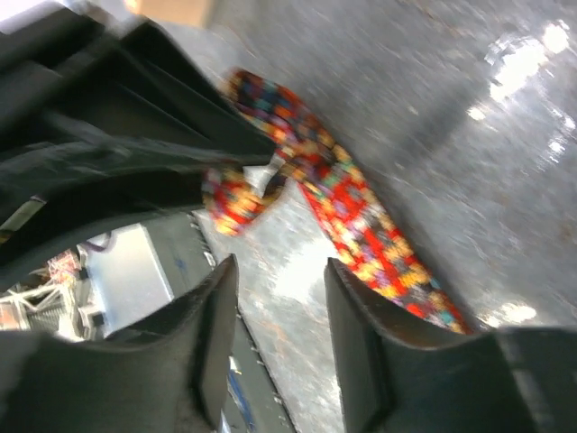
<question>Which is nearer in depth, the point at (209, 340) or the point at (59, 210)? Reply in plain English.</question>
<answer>Of the two, the point at (209, 340) and the point at (59, 210), the one nearest the camera is the point at (209, 340).</answer>
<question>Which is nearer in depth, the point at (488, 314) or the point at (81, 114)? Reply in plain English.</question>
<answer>Of the two, the point at (488, 314) and the point at (81, 114), the one nearest the camera is the point at (81, 114).</answer>
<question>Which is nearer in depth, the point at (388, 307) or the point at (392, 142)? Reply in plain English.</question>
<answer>Of the two, the point at (388, 307) and the point at (392, 142), the one nearest the camera is the point at (388, 307).</answer>
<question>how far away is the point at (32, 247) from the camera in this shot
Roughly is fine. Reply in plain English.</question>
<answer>Relative to the camera, the point at (32, 247) sits at a depth of 13 centimetres.</answer>
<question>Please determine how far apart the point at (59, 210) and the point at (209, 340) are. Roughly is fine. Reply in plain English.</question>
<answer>Straight-line distance, the point at (59, 210) to the point at (209, 340): 10 centimetres.</answer>
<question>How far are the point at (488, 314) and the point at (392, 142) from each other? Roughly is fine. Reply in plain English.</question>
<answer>The point at (392, 142) lies at a distance from the point at (488, 314) of about 9 centimetres.</answer>
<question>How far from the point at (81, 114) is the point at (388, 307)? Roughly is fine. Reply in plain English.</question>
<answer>Between the point at (388, 307) and the point at (81, 114), the distance is 12 centimetres.</answer>
